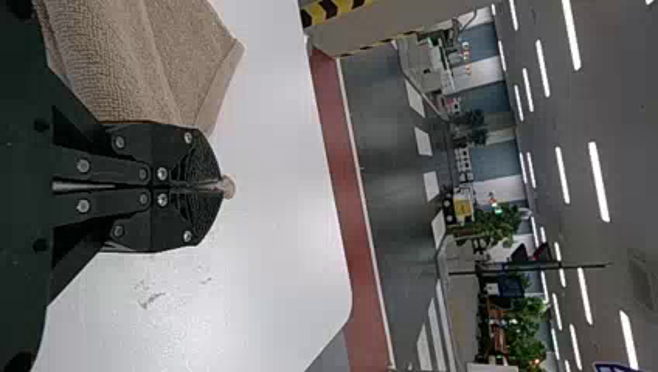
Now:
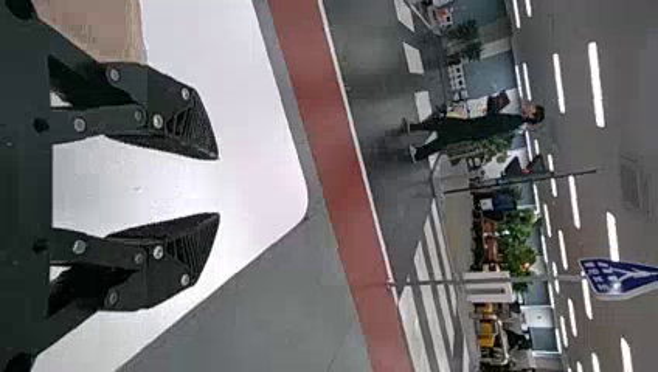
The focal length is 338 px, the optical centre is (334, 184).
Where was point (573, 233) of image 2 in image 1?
[585, 329]
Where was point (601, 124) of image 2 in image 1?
[606, 219]
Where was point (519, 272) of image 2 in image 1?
[528, 368]
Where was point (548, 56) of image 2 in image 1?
[551, 149]
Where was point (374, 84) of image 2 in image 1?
[386, 164]
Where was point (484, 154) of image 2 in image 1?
[490, 237]
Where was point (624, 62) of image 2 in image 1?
[624, 163]
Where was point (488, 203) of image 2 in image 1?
[494, 288]
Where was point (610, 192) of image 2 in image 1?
[621, 289]
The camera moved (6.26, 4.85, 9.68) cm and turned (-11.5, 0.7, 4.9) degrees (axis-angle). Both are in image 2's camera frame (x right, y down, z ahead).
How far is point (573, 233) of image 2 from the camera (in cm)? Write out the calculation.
In image 1: (585, 329)
Lens distortion: small
Corrected for the turn = (585, 329) rotated by (11.5, -0.7, -4.9) degrees = (573, 233)
Shift in x = 573 - 573 = 0 px, too small to triangulate
Depth by eye ≈ 814.3 cm
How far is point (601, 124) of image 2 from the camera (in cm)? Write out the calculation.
In image 1: (606, 219)
Lens distortion: small
Corrected for the turn = (606, 219) rotated by (11.5, -0.7, -4.9) degrees = (600, 128)
Shift in y = 128 - 124 = 4 px, too small to triangulate
Depth by eye ≈ 506.2 cm
